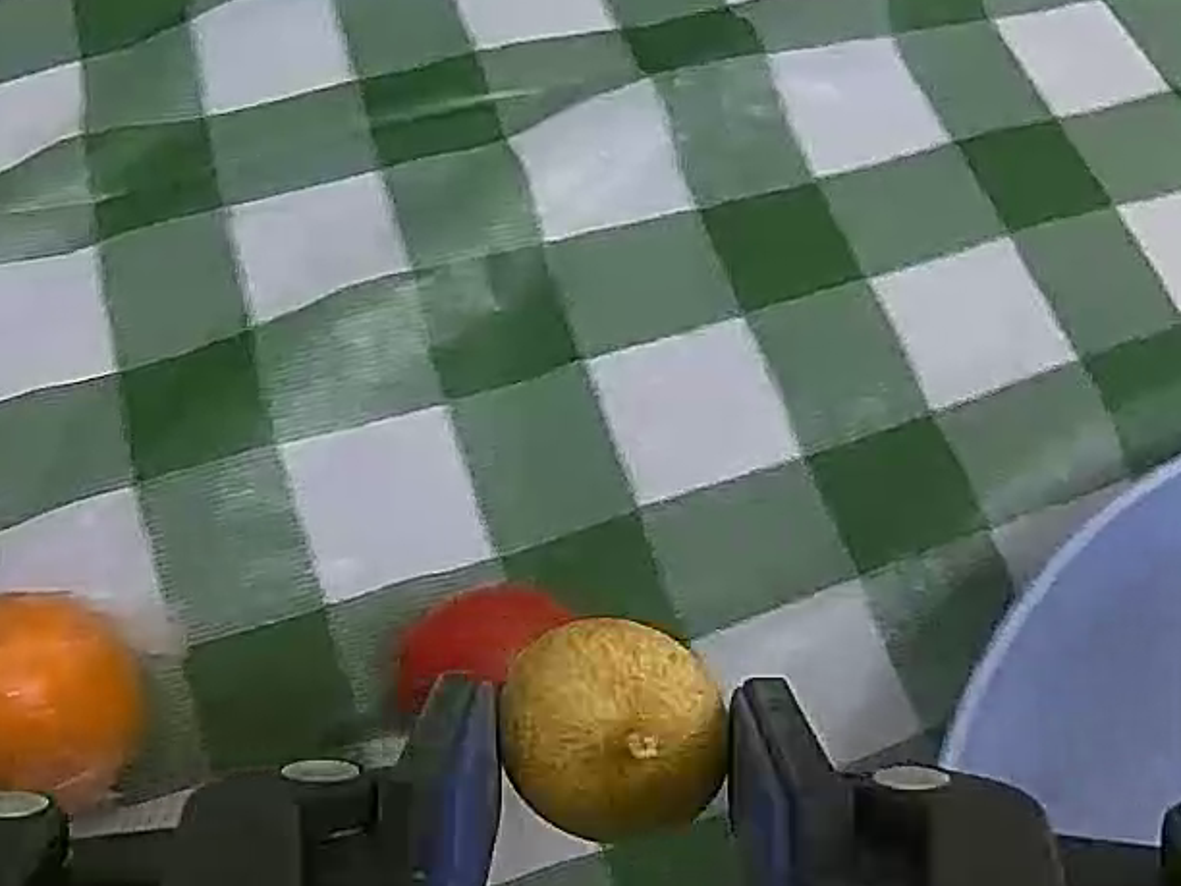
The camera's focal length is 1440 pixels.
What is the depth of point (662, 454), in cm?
27.4
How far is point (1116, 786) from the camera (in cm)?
23.6
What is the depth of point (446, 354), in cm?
28.0
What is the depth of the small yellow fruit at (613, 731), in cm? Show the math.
True span ≈ 2.3 cm
Opposite edges: (608, 619), (618, 837)
Span in pixels = √((618 - 608)² + (837 - 619)²) = 218 px
Depth = focal length · true span / span in pixels = 1440 · 2.3 / 218 = 15.2 cm
